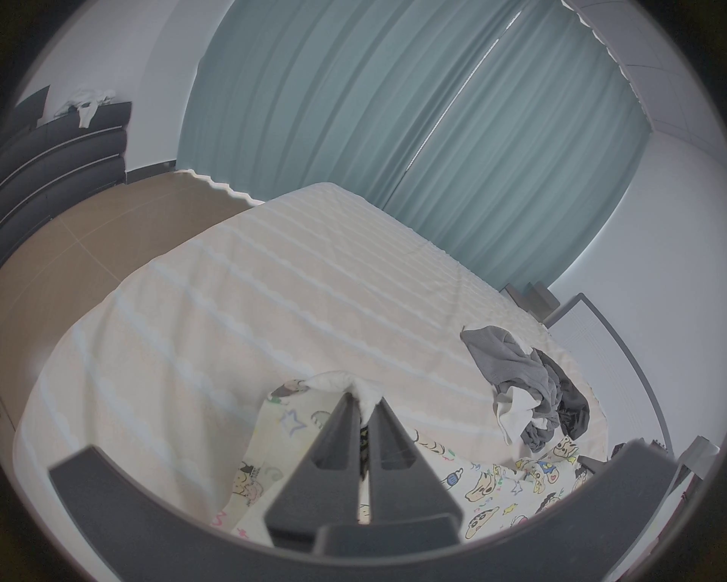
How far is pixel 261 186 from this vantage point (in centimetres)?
120.6

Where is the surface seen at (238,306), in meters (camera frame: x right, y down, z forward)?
(-0.164, 0.020, 0.232)

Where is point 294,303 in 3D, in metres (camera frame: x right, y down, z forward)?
(-0.103, 0.018, 0.284)

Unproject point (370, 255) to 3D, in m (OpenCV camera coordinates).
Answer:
(0.021, -0.096, 0.526)

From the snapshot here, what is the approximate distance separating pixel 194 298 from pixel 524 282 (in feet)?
6.912

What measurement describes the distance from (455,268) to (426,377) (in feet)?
2.497

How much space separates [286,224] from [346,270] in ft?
0.605

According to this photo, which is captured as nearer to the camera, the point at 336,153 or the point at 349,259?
the point at 349,259

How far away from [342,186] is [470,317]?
3.476ft

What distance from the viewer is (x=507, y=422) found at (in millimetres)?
295

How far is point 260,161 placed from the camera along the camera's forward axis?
3.584 feet

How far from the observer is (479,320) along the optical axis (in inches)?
23.70

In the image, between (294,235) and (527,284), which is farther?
(527,284)

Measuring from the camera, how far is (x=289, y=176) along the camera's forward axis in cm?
115.4

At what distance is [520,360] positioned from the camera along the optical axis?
1.210 ft

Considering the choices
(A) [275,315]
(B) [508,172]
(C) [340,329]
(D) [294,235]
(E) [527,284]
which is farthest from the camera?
(E) [527,284]

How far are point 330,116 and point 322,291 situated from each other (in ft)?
3.863

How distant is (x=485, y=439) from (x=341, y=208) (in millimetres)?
781

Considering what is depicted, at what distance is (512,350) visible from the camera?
0.392 meters

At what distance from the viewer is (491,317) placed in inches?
27.41

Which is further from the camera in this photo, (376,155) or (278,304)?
(376,155)

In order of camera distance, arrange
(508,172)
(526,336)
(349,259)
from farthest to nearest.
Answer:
(508,172), (526,336), (349,259)

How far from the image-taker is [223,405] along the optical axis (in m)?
0.147
